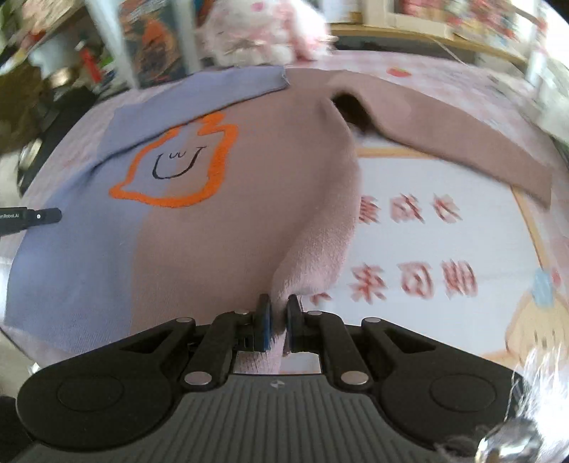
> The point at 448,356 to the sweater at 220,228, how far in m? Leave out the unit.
0.16
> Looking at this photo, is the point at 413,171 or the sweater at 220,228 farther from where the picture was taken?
point at 413,171
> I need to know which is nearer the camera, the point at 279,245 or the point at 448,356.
point at 448,356
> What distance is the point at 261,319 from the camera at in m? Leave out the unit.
0.10
